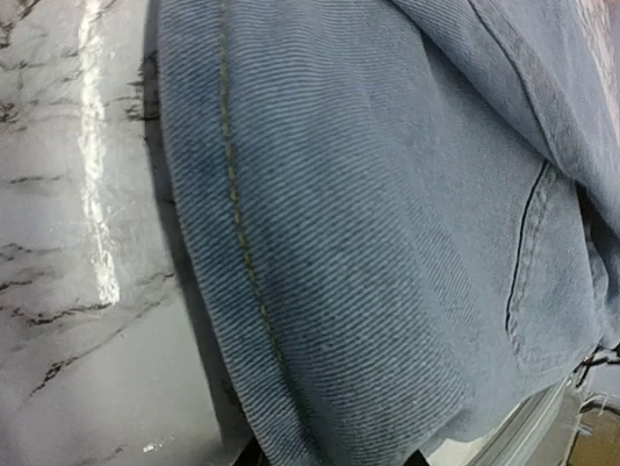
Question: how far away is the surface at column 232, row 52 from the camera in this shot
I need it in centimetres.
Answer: 7.4 cm

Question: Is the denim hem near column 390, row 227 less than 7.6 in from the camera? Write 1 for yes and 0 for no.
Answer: 1

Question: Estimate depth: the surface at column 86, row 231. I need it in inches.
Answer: 2.6 in

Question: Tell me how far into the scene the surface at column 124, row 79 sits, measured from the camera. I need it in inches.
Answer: 2.7 in

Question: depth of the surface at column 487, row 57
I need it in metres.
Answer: 0.122 m

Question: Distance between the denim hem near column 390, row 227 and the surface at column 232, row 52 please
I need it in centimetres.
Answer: 5.1 cm

